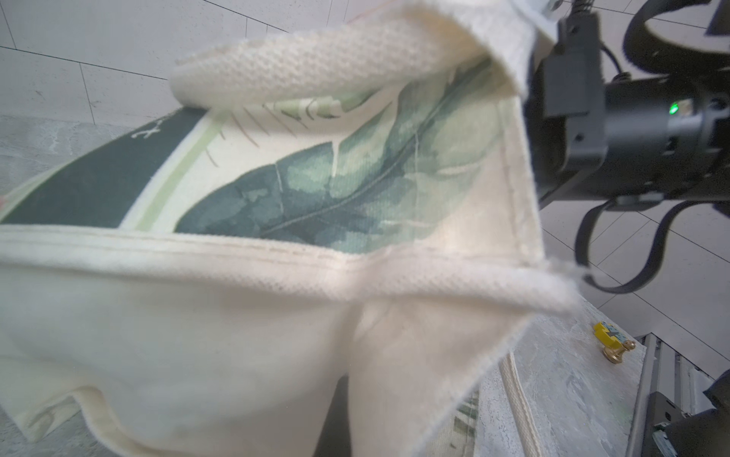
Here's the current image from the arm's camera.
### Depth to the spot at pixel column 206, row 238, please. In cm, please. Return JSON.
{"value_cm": 7.7}

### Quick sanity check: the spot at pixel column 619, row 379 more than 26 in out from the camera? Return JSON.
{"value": false}

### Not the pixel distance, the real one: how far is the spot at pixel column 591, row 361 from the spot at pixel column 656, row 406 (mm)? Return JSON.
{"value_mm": 77}

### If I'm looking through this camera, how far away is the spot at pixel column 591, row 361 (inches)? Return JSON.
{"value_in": 16.1}

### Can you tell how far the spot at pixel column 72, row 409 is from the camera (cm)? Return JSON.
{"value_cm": 16.5}

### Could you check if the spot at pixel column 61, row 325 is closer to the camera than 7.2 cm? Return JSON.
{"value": false}

